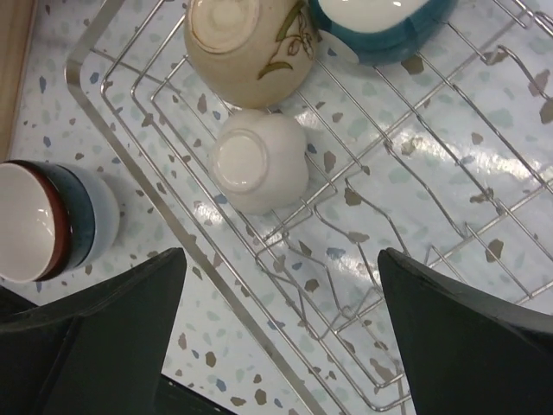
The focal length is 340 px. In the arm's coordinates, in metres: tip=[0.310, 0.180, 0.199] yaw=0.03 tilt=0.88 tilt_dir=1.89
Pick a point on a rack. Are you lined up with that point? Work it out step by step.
Rack: at (425, 169)
Where the gripper would land, going straight down: (347, 223)
Offset right in the picture ≈ 0.068 m
Offset up in the picture ≈ 0.049 m
Picture right, in the arm's axes = (cos(yaw), sin(yaw)) = (cos(0.03), sin(0.03)) = (1.000, 0.030)
Picture up, in the arm's axes = (-sin(yaw), cos(yaw)) = (-0.030, 1.000)
Move = offset right × picture right + offset up × picture up = 0.068 × (1.000, 0.030) + 0.049 × (-0.030, 1.000) = (0.067, 0.051) m
Goal = tip + move = (0.310, 0.180) + (0.067, 0.051) = (0.377, 0.231) m
Length of the move = √(0.067² + 0.051²) = 0.084 m
Lined up (within 0.02 m)? 0.084 ≥ 0.02, so no
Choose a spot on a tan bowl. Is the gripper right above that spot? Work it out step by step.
Tan bowl: at (252, 47)
Where the gripper would land, going straight down: (347, 223)
Offset right in the picture ≈ -0.057 m
Offset up in the picture ≈ 0.136 m
Picture right, in the arm's axes = (cos(yaw), sin(yaw)) = (cos(0.03), sin(0.03)) = (1.000, 0.030)
Picture up, in the arm's axes = (-sin(yaw), cos(yaw)) = (-0.030, 1.000)
Move = offset right × picture right + offset up × picture up = -0.057 × (1.000, 0.030) + 0.136 × (-0.030, 1.000) = (-0.061, 0.134) m
Goal = tip + move = (0.310, 0.180) + (-0.061, 0.134) = (0.249, 0.314) m
Length of the move = √((-0.061)² + 0.134²) = 0.147 m
Lined up (within 0.02 m)? 0.147 ≥ 0.02, so no
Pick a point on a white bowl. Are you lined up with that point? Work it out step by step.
White bowl: at (28, 228)
Where the gripper would land, going straight down: (347, 223)
Offset right in the picture ≈ -0.342 m
Offset up in the picture ≈ -0.010 m
Picture right, in the arm's axes = (cos(yaw), sin(yaw)) = (cos(0.03), sin(0.03)) = (1.000, 0.030)
Picture up, in the arm's axes = (-sin(yaw), cos(yaw)) = (-0.030, 1.000)
Move = offset right × picture right + offset up × picture up = -0.342 × (1.000, 0.030) + (-0.010) × (-0.030, 1.000) = (-0.342, -0.020) m
Goal = tip + move = (0.310, 0.180) + (-0.342, -0.020) = (-0.032, 0.160) m
Length of the move = √((-0.342)² + (-0.020)²) = 0.343 m
Lined up (within 0.02 m)? 0.343 ≥ 0.02, so no
